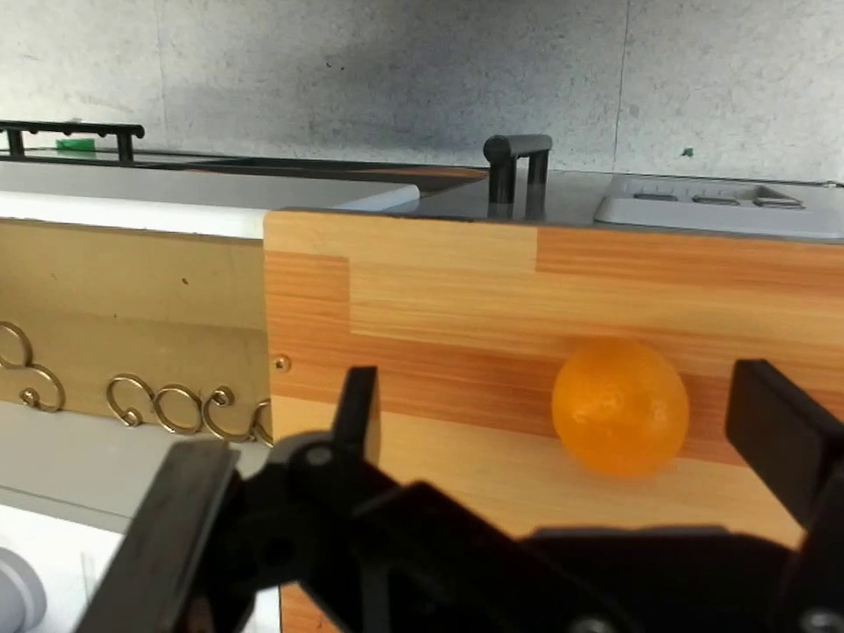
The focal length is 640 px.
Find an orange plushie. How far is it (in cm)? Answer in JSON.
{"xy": [621, 408], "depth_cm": 20.8}
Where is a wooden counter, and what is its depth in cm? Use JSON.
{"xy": [449, 294], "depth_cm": 23.4}
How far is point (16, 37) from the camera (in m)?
0.89
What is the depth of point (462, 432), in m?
0.25
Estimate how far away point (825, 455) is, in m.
0.12
